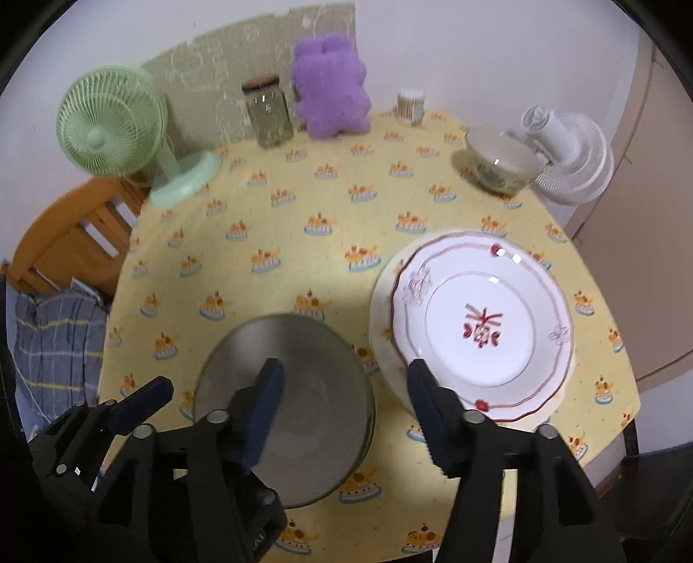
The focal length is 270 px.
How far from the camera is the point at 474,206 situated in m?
0.329

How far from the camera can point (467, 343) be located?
215 mm

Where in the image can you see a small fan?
(576, 160)

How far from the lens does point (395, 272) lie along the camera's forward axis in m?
0.236

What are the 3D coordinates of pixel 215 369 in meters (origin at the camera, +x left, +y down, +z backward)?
(0.093, 0.053, -0.172)

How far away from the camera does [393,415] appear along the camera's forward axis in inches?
8.48

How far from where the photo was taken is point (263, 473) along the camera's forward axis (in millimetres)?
135

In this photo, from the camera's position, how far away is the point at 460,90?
1.511 feet

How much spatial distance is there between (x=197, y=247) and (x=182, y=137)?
0.343 m

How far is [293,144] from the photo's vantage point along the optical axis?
1.466ft

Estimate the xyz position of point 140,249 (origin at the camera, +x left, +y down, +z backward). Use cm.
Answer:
(35.0, -8.1, -35.4)

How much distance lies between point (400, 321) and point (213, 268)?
0.246m

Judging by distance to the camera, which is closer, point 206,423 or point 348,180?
point 206,423

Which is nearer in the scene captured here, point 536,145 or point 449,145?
point 449,145

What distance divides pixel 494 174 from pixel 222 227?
388mm

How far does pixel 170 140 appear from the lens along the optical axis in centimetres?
43.2

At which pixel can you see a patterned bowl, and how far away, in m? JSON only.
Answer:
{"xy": [497, 166], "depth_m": 0.273}

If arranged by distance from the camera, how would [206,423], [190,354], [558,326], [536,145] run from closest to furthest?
[206,423] → [558,326] → [190,354] → [536,145]

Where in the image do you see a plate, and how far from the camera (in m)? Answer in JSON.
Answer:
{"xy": [481, 325], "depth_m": 0.222}

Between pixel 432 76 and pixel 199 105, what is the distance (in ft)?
1.692
